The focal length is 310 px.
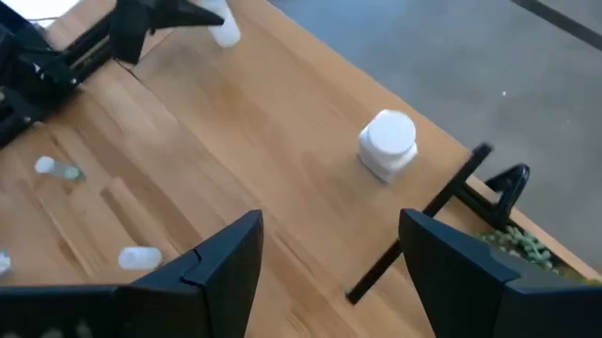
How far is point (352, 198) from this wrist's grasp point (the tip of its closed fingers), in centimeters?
22.1

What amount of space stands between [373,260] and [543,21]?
175.5 cm

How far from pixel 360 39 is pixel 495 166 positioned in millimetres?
864

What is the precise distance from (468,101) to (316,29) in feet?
2.72

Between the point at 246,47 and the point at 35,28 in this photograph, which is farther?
the point at 35,28

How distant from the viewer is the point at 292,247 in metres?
0.47

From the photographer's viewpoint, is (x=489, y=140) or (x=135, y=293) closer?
(x=135, y=293)

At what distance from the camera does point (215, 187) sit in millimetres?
506

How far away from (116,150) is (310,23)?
132.8 centimetres

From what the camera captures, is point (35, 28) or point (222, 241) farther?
point (35, 28)

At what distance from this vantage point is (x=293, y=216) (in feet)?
1.08

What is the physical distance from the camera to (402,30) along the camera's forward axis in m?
1.51

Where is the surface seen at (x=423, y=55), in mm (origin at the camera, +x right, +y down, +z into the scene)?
(563, -550, 1459)

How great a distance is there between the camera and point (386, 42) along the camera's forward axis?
4.936 ft

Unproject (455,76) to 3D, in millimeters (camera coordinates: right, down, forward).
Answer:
(694, -435, 1410)

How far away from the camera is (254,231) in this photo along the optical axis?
0.289 ft

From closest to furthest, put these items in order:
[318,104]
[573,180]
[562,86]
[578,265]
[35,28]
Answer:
[318,104] → [578,265] → [35,28] → [573,180] → [562,86]

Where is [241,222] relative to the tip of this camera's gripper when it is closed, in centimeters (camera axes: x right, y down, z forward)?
(-3.0, -0.2, -1.7)

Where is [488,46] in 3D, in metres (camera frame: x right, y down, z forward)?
(0.866, -0.589, 1.436)

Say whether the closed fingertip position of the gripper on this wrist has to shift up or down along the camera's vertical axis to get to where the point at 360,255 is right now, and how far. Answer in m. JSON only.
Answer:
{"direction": "down", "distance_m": 0.069}

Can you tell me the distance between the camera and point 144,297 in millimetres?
40

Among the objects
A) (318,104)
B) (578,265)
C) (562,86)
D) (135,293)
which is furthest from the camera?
(562,86)

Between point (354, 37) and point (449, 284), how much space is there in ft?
5.35

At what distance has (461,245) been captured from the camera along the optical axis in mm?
76

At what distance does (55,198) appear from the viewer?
1.749 ft

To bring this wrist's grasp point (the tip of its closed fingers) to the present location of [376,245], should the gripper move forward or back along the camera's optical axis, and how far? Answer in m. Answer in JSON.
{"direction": "forward", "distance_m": 0.201}

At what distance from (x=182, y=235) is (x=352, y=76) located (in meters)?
0.36
